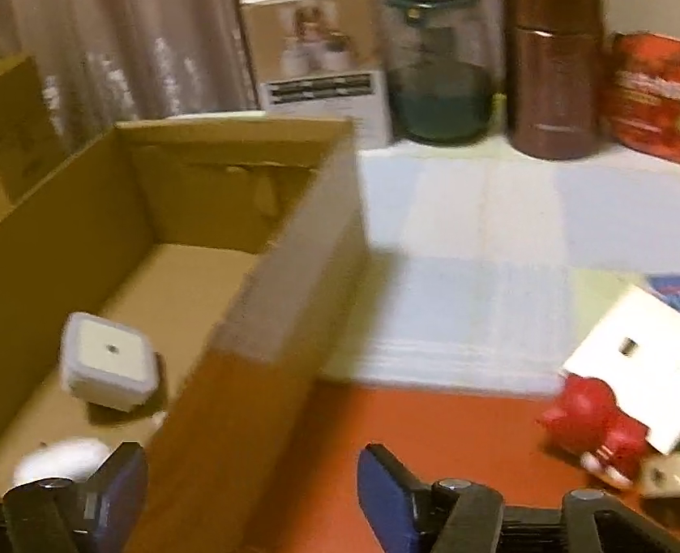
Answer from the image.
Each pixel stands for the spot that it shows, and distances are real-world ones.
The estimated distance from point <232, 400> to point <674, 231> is 17 in.
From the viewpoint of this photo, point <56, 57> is 65 in away.
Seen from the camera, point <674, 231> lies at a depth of 19 in.
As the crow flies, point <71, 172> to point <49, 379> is 7 in.
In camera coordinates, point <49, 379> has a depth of 17 in.
